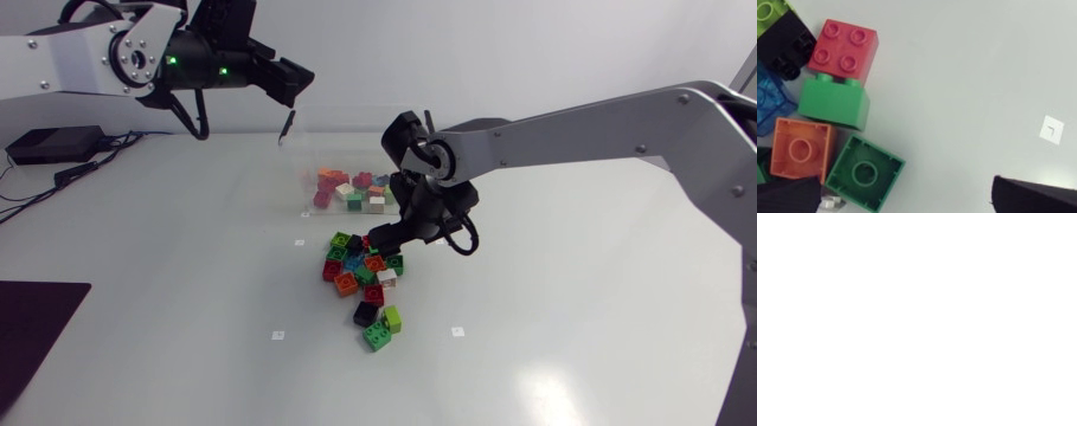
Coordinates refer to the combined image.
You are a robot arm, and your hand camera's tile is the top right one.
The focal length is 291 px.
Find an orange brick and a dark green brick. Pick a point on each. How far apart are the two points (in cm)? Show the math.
Orange brick: pixel (800, 147), depth ≈ 15.0 cm
Dark green brick: pixel (866, 171), depth ≈ 14.9 cm
Gap in the image plane ≈ 3.8 cm
Depth gap = 15.0 − 14.9 = 0.1 cm
Total distance = √(gap in the image plane² + depth gap²) = √(3.8² + 0.1²) = 3.8 cm
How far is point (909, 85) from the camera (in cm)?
17.4
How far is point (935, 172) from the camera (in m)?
0.166
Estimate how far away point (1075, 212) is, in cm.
6.1
